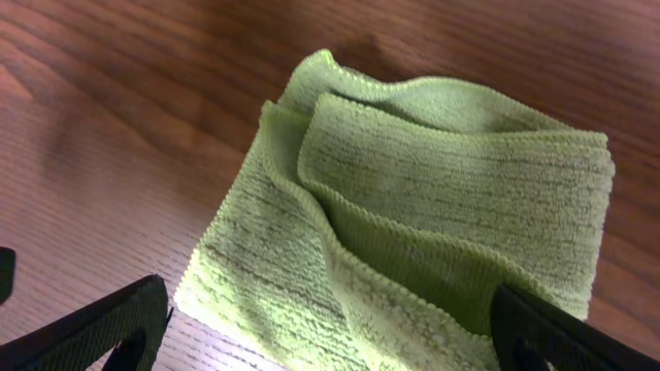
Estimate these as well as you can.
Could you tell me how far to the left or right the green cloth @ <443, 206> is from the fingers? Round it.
right 2 in

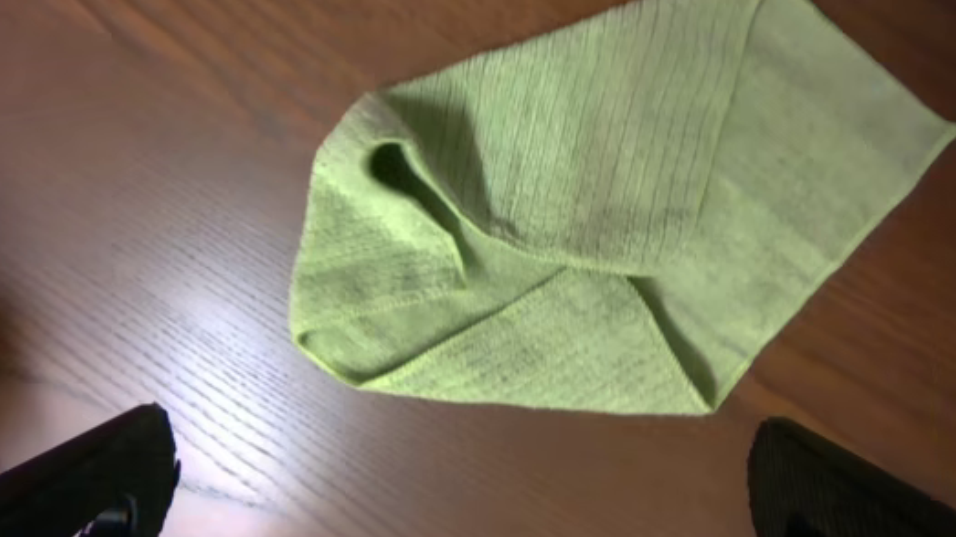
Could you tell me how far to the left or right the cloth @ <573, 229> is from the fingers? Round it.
right 2 in

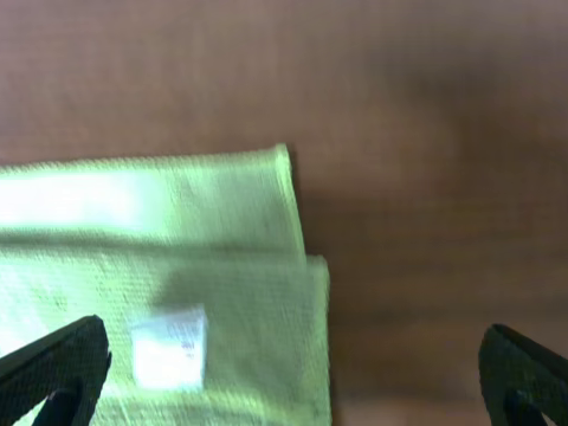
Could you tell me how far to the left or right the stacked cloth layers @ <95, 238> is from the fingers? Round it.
left 3 in

